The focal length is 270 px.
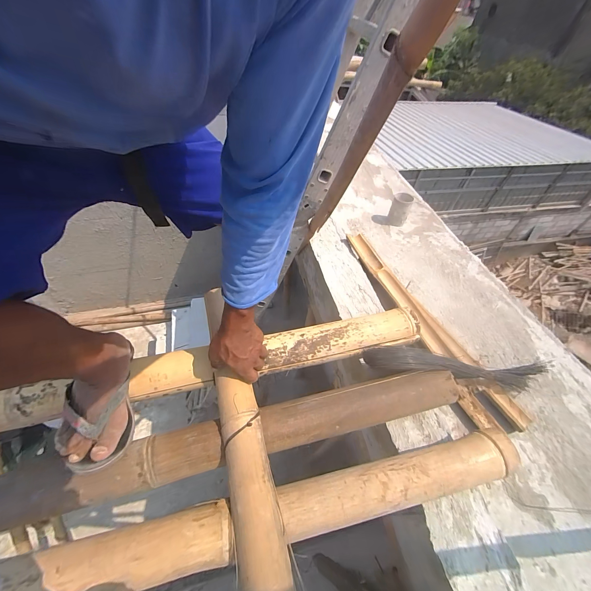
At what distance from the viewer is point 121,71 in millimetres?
162

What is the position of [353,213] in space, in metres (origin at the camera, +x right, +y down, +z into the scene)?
(0.239, -0.339, 1.111)

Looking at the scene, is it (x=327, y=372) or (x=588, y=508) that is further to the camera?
(x=327, y=372)

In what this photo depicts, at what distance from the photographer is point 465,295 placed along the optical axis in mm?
855

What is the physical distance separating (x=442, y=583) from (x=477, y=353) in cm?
48.7

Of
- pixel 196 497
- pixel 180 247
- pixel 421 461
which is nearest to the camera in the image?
pixel 421 461

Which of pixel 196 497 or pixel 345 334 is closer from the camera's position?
pixel 345 334

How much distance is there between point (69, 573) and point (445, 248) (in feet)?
3.942

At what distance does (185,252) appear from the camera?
2.557m

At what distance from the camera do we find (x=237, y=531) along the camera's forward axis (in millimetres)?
372

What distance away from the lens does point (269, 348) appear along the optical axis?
555mm

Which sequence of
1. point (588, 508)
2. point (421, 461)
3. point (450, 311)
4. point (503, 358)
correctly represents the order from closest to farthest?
point (421, 461)
point (588, 508)
point (503, 358)
point (450, 311)

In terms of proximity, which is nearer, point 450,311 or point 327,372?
point 450,311

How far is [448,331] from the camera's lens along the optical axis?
756mm

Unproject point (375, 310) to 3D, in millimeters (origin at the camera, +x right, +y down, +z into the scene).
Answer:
(215, 40, 727)

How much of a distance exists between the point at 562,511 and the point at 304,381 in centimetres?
195.8

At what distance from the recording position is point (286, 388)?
2366 mm

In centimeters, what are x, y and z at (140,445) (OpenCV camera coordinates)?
(-25.4, 24.6, 44.3)

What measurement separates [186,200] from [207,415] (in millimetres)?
1583

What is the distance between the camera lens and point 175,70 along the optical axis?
17.5 cm

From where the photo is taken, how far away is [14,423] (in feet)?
1.495

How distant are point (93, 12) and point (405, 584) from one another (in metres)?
0.895

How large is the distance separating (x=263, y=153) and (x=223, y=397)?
389mm
